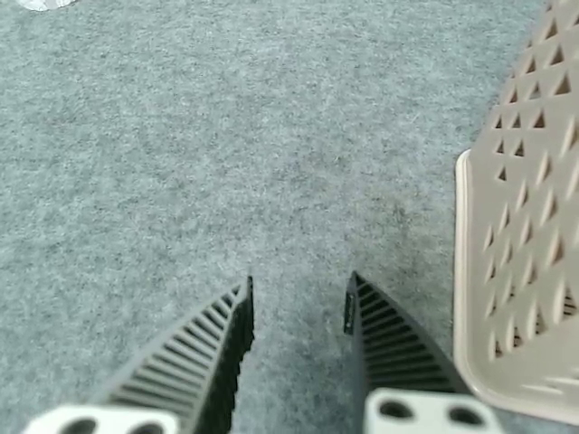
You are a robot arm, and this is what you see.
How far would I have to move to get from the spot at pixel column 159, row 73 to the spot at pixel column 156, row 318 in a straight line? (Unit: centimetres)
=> 14.2 centimetres
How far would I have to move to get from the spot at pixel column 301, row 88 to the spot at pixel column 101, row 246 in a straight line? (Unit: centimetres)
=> 13.8 centimetres
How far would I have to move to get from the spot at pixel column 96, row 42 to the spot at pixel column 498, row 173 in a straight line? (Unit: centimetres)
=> 23.2 centimetres
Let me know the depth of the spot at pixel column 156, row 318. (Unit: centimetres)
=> 17.5 centimetres
